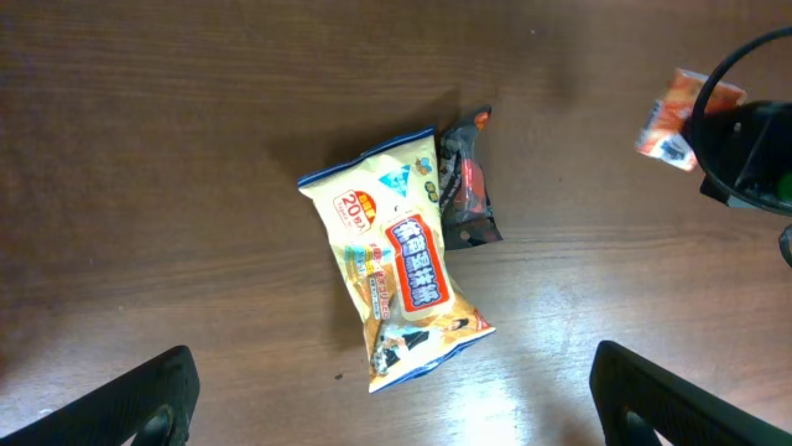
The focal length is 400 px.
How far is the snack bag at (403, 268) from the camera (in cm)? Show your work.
Actual size ≈ 20.7 cm
Edges: (364, 153), (436, 364)
Size in pixels = √((436 − 364)² + (364 − 153)²) = 223 px
Distance = focal length × actual size / size in pixels = 400 × 20.7 / 223 = 37.1 cm
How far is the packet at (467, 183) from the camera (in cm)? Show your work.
Actual size ≈ 12.4 cm
Edges: (462, 120), (473, 246)
Size in pixels = √((473 − 462)² + (246 − 120)²) = 126 px
Distance = focal length × actual size / size in pixels = 400 × 12.4 / 126 = 39.4 cm
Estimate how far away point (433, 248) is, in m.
0.35
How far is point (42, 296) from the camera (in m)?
0.33
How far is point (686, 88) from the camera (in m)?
0.34
